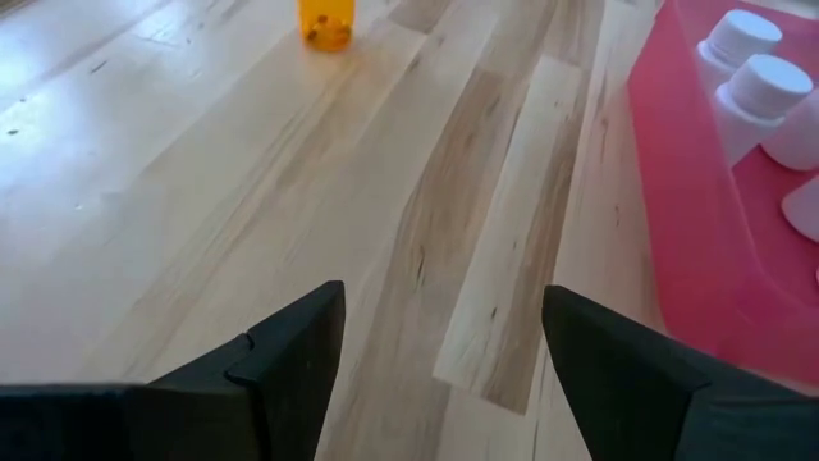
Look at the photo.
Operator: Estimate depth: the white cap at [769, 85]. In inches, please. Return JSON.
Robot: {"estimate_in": 9.0}
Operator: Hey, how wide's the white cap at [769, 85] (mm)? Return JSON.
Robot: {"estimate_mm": 34}
